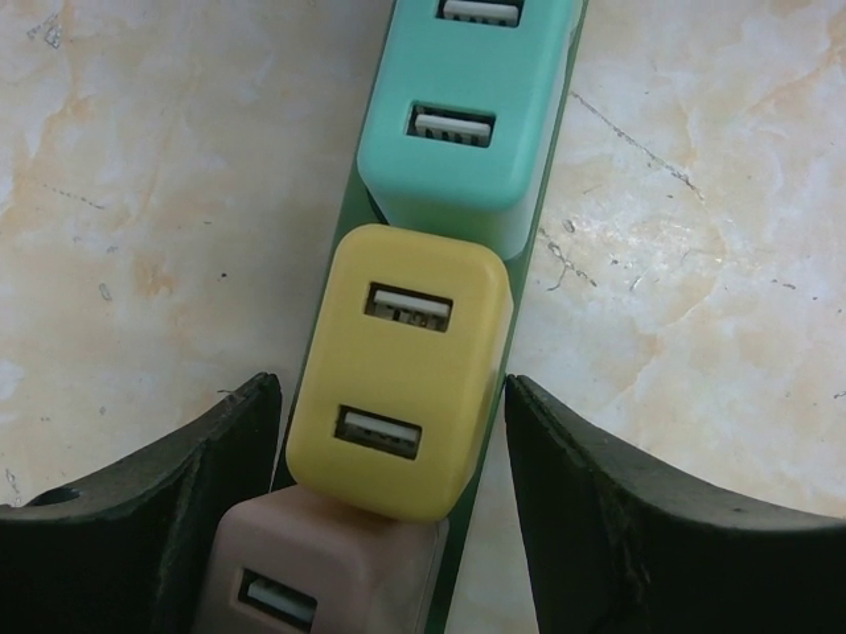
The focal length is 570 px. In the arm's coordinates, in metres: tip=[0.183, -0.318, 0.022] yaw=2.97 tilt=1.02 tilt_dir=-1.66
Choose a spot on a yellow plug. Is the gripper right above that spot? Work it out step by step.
Yellow plug: at (397, 392)
Going straight down, the gripper lands at: (392, 391)
Error right in the image ≈ 0.008 m
Error up in the image ≈ -0.002 m
Image right, in the arm's axes = (cos(yaw), sin(yaw)) = (cos(2.97), sin(2.97)) = (-0.985, 0.171)
Image up, in the arm's axes = (-sin(yaw), cos(yaw)) = (-0.171, -0.985)
Move = error right * image right + error up * image up = 0.008 * (-0.985, 0.171) + (-0.002) * (-0.171, -0.985) = (-0.008, 0.003) m
Goal = tip + move = (0.183, -0.318) + (-0.008, 0.003) = (0.175, -0.315) m
Length of the move = sqrt((-0.008)^2 + 0.003^2) = 0.009 m
Lined up (within 0.02 m)? 0.009 < 0.02, so yes
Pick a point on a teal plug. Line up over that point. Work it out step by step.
Teal plug: at (471, 79)
Going straight down, the gripper lands at: (392, 391)
Error right in the image ≈ 0.020 m
Error up in the image ≈ 0.042 m
Image right, in the arm's axes = (cos(yaw), sin(yaw)) = (cos(2.97), sin(2.97)) = (-0.985, 0.171)
Image up, in the arm's axes = (-sin(yaw), cos(yaw)) = (-0.171, -0.985)
Move = error right * image right + error up * image up = 0.020 * (-0.985, 0.171) + 0.042 * (-0.171, -0.985) = (-0.027, -0.038) m
Goal = tip + move = (0.183, -0.318) + (-0.027, -0.038) = (0.156, -0.356) m
Length of the move = sqrt((-0.027)^2 + (-0.038)^2) = 0.047 m
Lined up before moving (within 0.02 m)? 0.047 >= 0.02, so no
